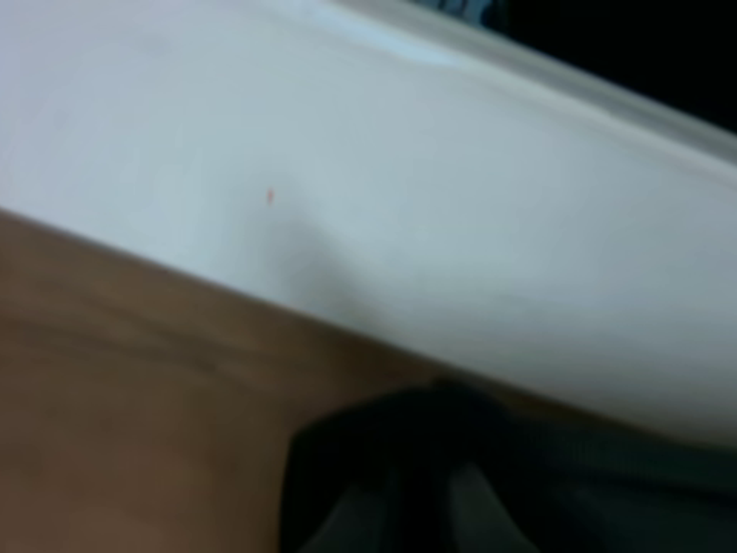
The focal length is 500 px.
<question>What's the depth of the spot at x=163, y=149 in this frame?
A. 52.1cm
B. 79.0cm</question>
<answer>A. 52.1cm</answer>
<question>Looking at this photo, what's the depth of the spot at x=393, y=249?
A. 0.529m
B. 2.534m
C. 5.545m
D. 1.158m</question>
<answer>A. 0.529m</answer>
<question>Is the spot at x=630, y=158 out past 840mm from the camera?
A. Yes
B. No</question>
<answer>B. No</answer>
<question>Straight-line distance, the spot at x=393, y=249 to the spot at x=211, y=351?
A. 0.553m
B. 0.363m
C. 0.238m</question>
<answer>C. 0.238m</answer>
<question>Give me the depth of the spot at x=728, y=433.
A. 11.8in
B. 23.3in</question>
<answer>B. 23.3in</answer>
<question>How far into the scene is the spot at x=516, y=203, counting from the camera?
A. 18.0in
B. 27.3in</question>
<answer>A. 18.0in</answer>
